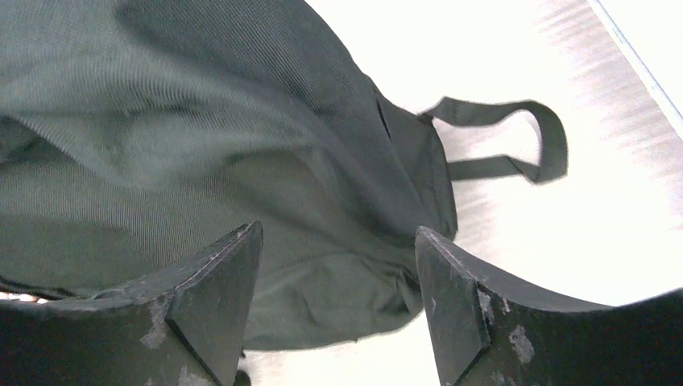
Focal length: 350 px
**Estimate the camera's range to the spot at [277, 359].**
435 mm

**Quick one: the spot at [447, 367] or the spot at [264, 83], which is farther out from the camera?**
The spot at [264, 83]

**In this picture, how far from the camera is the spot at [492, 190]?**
384 mm

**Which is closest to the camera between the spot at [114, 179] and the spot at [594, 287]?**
The spot at [114, 179]

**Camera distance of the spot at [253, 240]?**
137 mm

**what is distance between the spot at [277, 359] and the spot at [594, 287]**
359 mm

